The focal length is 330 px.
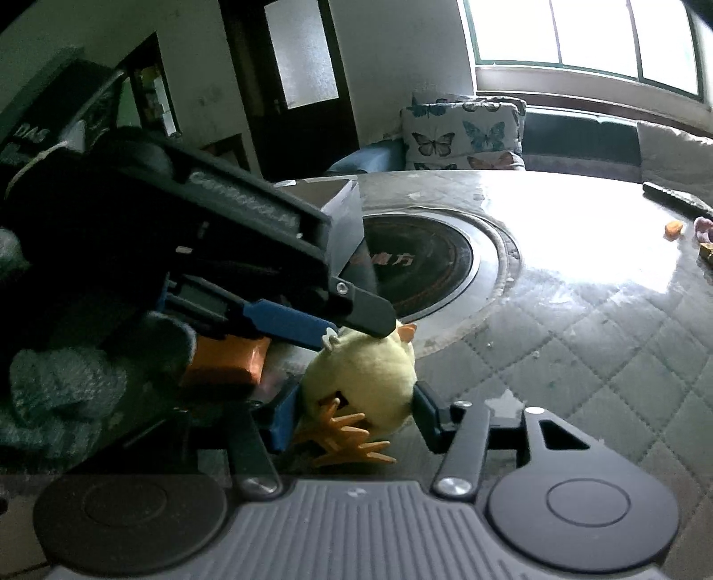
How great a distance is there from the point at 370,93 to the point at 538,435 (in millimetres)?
2167

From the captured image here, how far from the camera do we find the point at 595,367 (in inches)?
6.82

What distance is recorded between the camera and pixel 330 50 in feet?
5.45

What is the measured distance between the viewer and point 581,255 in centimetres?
27.6

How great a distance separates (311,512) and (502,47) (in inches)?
110.97

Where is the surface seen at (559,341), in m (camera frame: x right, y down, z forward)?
(0.140, 0.022, 0.199)

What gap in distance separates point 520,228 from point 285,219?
328 mm

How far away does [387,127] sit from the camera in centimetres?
184.4

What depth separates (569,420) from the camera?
15.1 cm

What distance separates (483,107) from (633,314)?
1532 mm

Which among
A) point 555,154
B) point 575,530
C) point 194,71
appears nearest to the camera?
point 575,530

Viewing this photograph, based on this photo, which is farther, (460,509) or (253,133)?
(253,133)

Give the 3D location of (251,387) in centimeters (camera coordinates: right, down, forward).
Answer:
(-7.4, 5.4, 21.9)

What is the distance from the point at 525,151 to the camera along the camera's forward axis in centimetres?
148.3

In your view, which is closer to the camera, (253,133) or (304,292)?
(304,292)

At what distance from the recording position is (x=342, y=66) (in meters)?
1.69

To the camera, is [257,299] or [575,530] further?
[257,299]

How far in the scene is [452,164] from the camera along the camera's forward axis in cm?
144.7

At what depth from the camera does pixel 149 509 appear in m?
0.04

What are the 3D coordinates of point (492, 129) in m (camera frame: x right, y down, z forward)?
(0.647, -0.866, 1.330)

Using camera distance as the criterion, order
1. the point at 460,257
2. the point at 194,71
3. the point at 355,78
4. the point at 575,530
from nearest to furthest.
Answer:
the point at 575,530, the point at 460,257, the point at 355,78, the point at 194,71

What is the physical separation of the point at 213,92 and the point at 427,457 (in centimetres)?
289.1

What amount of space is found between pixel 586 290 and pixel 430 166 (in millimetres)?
1446
